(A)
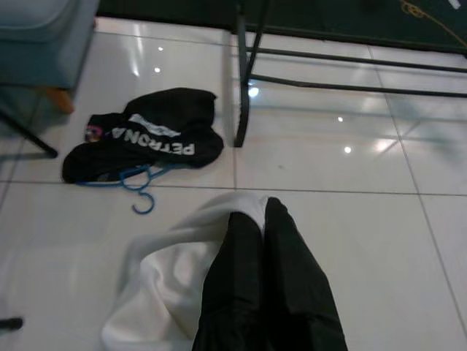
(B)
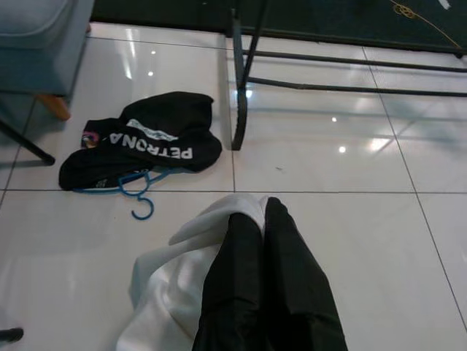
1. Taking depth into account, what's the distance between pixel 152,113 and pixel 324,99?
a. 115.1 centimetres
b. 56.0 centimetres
b
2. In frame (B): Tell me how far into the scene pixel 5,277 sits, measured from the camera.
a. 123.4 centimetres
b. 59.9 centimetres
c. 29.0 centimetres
b
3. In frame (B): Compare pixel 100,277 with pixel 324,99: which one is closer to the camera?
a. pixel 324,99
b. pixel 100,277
b
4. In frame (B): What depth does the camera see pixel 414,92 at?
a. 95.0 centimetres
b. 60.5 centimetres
a
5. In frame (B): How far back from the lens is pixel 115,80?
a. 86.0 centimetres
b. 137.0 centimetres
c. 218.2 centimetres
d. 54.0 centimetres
a
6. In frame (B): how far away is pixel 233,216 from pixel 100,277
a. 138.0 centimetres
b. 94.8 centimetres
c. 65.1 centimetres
c
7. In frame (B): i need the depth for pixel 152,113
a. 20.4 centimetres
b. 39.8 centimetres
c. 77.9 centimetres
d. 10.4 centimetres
c
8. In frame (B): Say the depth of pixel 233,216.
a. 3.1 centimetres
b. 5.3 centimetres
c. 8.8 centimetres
c
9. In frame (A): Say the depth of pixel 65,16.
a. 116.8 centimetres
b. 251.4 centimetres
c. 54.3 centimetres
c
